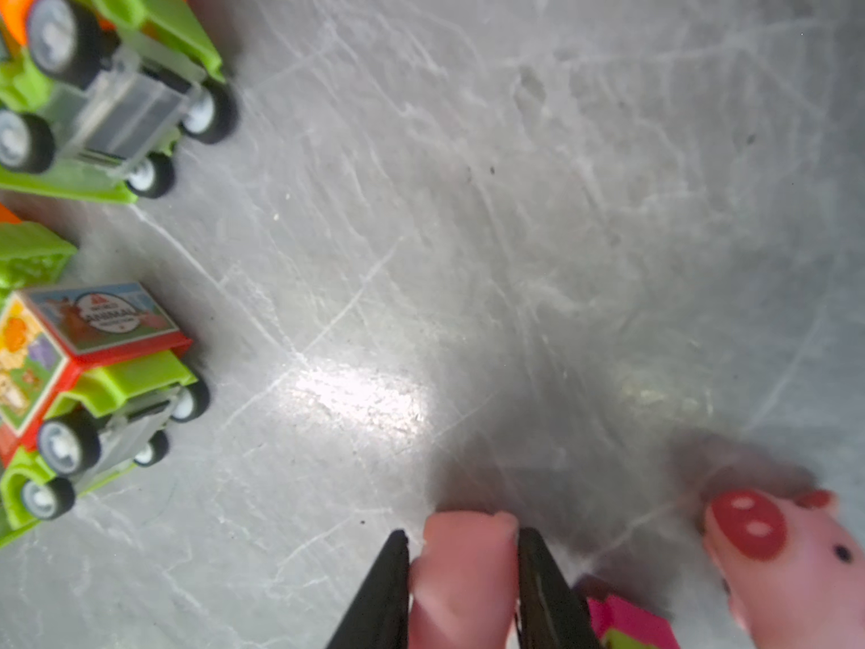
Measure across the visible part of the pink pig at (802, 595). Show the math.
True span ~ 2.7 cm
Endpoints: (753, 641), (858, 544)
Apparent span = sqrt((858 - 753)**2 + (641 - 544)**2) = 143 px
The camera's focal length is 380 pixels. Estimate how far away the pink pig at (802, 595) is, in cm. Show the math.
Depth = focal length * true span / apparent span = 380 * 2.7 / 143 = 7.2 cm
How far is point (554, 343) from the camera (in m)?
0.095
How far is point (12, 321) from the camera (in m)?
0.083
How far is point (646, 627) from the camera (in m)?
0.097
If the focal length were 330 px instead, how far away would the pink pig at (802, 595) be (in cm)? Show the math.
Depth = focal length * true span / apparent span = 330 * 2.7 / 143 = 6.2 cm
